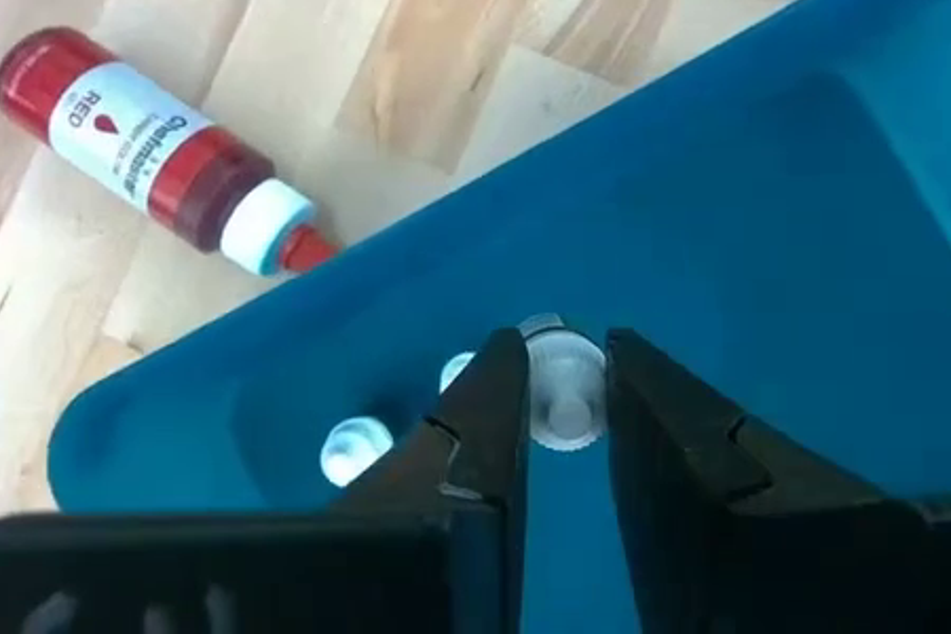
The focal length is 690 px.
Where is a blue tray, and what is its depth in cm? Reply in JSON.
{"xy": [854, 191], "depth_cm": 21.9}
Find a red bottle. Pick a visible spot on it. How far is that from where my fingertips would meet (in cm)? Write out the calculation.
Where the fingertips would meet: at (579, 369), depth ≈ 10.9 cm
Red bottle: at (157, 148), depth ≈ 19.3 cm
Forward = object depth - fingertip depth = 19.3 - 10.9 = 8.4 cm
Right of the fingertips ≈ -11.0 cm
Down from the fingertips ≈ -4.7 cm
Distance = sqrt(forward^2 + right^2 + down^2) = sqrt(8.4^2 + (-11.0)^2 + (-4.7)^2) = 14.6 cm
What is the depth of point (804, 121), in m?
0.220
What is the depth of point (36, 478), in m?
0.221
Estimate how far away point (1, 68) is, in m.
0.195
